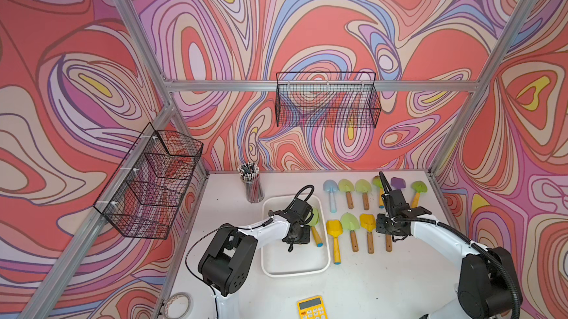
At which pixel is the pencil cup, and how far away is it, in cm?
(249, 172), 97.5 cm
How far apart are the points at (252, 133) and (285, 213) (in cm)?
53.0
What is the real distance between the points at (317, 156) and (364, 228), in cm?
43.4
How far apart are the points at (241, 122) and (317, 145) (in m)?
0.36
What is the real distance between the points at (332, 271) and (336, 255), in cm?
6.0
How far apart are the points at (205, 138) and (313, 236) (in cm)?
66.6
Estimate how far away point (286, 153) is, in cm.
118.6
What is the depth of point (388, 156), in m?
1.21
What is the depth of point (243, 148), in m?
1.15
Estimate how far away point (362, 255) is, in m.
0.94
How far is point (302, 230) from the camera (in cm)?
84.7
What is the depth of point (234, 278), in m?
0.49
